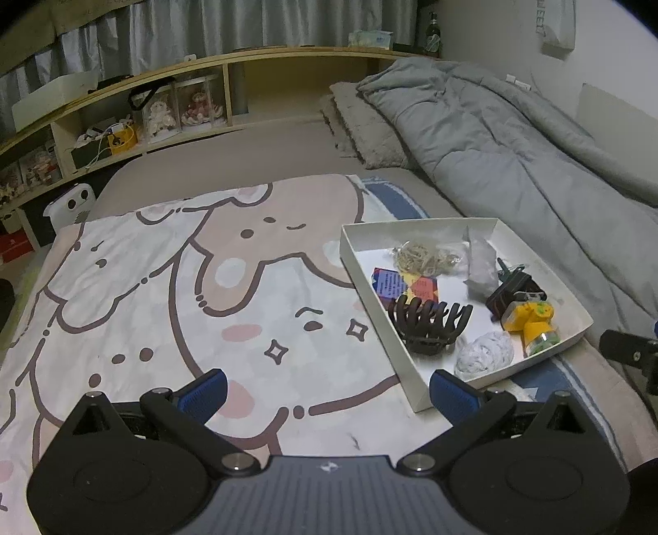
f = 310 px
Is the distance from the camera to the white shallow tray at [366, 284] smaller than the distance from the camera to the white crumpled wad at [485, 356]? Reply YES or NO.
NO
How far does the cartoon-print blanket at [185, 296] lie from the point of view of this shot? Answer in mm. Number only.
403
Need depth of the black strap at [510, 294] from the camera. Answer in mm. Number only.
358
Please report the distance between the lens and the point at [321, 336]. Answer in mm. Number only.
369
